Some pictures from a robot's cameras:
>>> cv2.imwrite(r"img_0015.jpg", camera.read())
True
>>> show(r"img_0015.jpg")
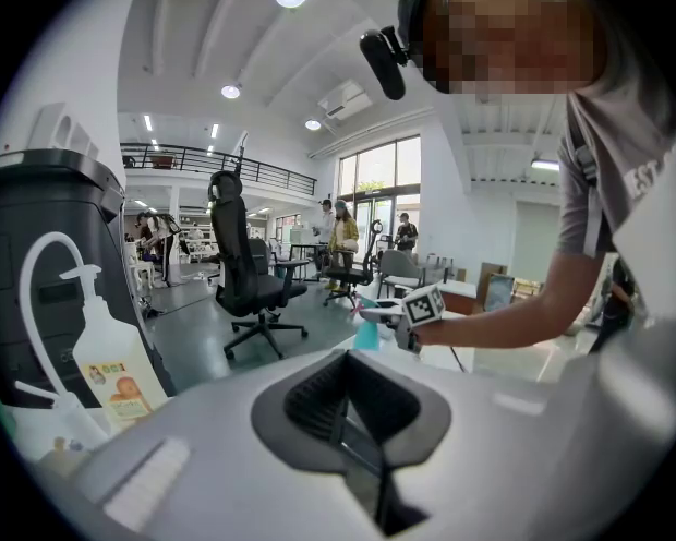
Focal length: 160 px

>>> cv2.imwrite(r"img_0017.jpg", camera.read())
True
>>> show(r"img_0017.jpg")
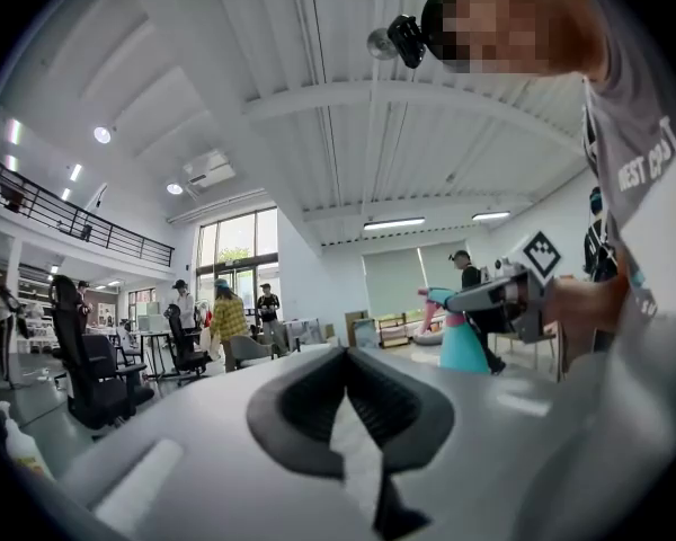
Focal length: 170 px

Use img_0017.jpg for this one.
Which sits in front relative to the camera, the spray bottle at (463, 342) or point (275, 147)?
It looks like the spray bottle at (463, 342) is nearer.
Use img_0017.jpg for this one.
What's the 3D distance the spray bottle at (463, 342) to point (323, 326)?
The distance is about 14.9 feet.
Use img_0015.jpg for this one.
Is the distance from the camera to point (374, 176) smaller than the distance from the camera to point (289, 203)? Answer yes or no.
yes
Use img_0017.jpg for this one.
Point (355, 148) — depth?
5.4 feet or so.
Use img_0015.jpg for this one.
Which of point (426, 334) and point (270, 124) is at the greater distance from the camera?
Point (270, 124) is deeper.
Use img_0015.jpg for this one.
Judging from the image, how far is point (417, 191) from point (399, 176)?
2.8 feet or so.
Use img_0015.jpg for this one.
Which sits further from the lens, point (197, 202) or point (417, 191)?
Point (197, 202) sits farther back.
